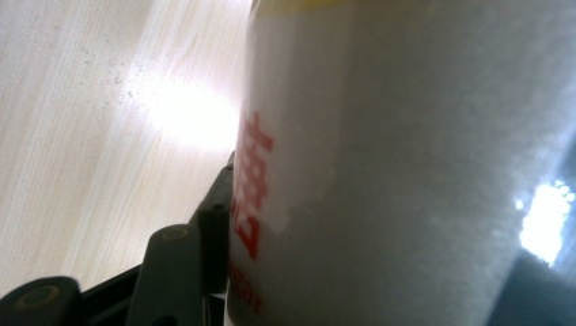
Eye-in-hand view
camera depth of the bag located at column 379, row 163 - 5 centimetres
distance from camera to point column 67, row 114 - 17 centimetres
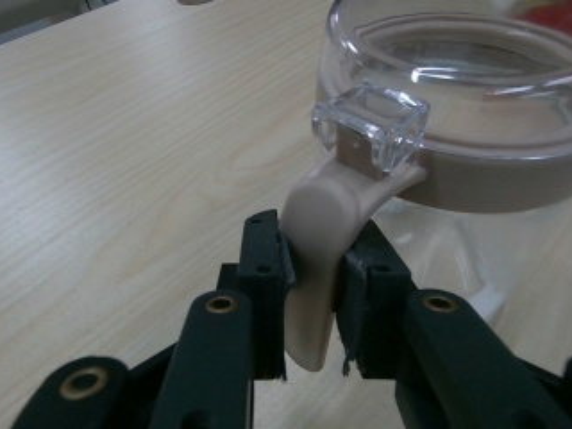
camera depth of point column 290, row 392 - 15 centimetres
distance from camera to point column 258, row 126 - 26 centimetres
